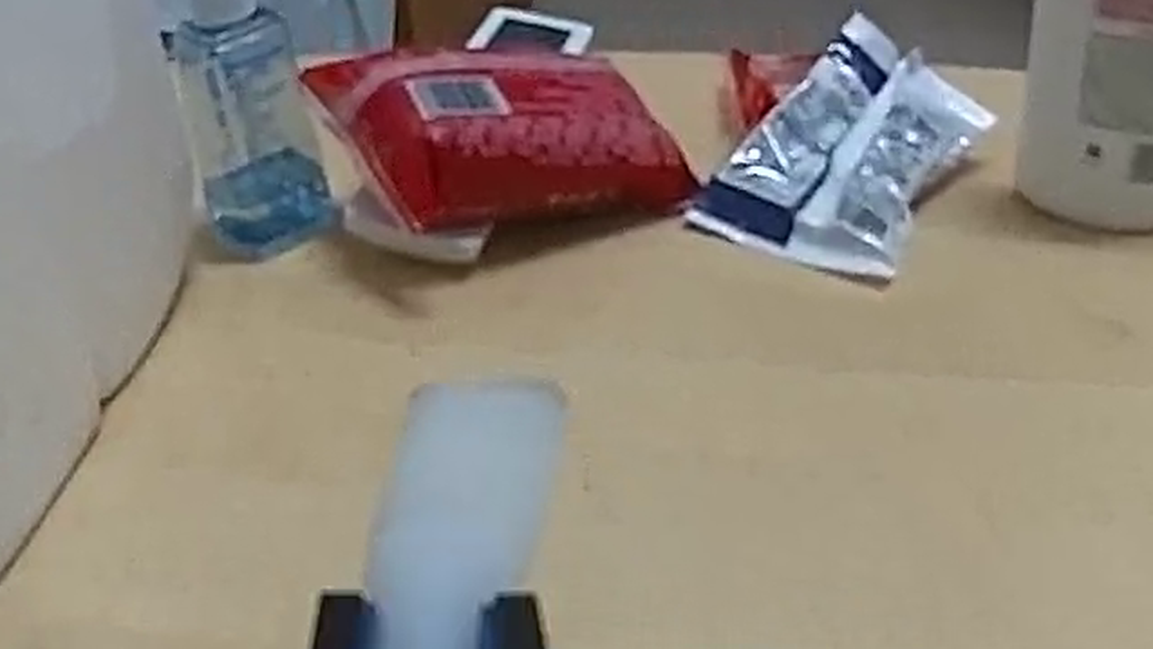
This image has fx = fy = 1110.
1. Relative to the white lotion pump bottle seen at [1137, 17], where is the blue spray bottle seen at [252, 125] along the camera's left/right, up/down and forward/back axes? Use cm. Use signs: + is right and up and forward.
-29.3, -3.0, +8.6
2. Within the camera frame, is the white soft foam strip situated up or down from the blue spray bottle seen at [252, 125]?
down
3. The white lotion pump bottle seen at [1137, 17]: which way does the red packet have to move to get there, right or left?
right
